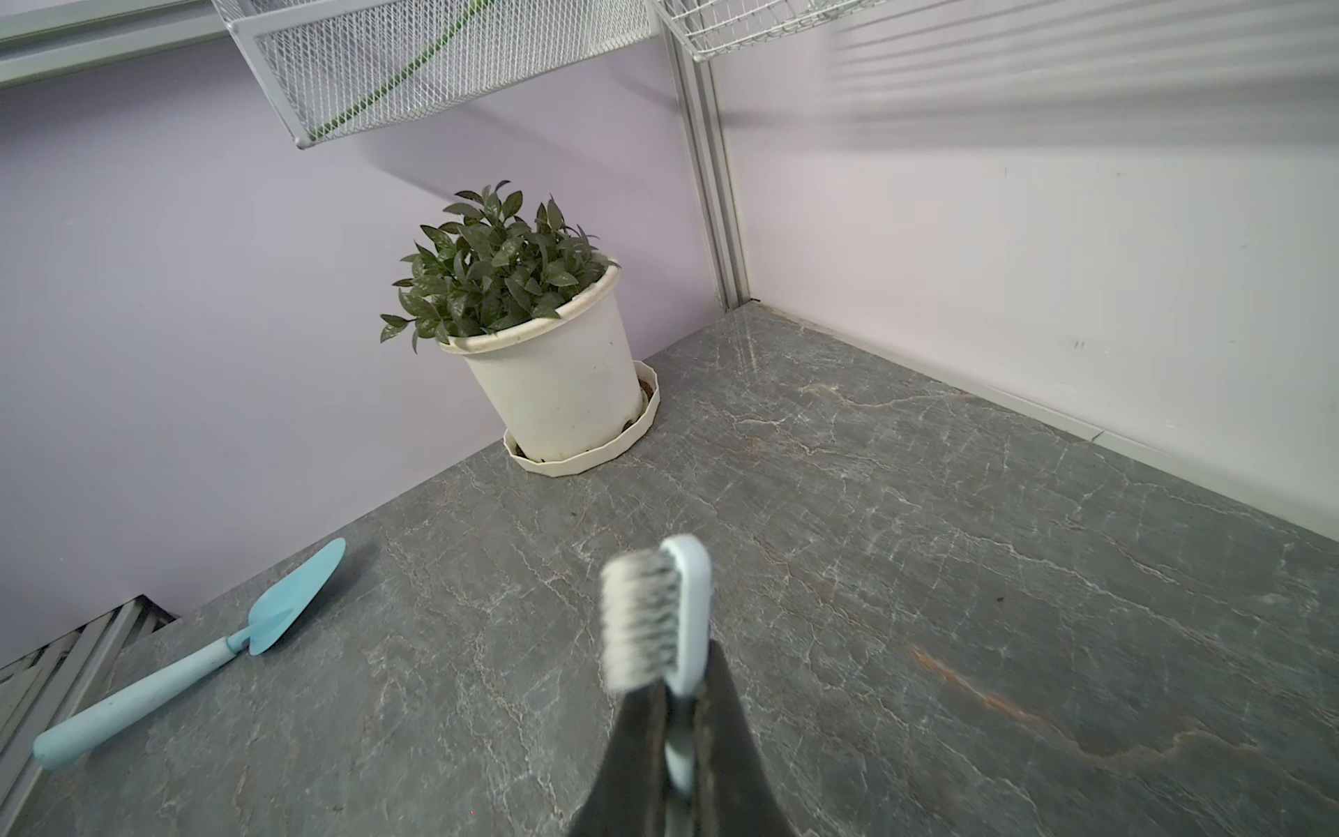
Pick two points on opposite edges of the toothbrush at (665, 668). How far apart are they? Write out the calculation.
Actual size ≈ 1.8 cm
Edge pixels: (603, 667), (704, 670)
Size in pixels = √((704 − 603)² + (670 − 667)²) = 101 px
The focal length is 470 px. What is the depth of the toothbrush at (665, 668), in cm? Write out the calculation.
Depth = focal length × actual size ÷ size in pixels = 470 × 1.8 ÷ 101 = 8.4 cm
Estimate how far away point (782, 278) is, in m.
0.564
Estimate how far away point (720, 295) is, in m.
0.647
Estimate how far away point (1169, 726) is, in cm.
19.5
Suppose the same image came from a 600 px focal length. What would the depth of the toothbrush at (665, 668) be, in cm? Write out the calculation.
Depth = focal length × actual size ÷ size in pixels = 600 × 1.8 ÷ 101 = 10.7 cm
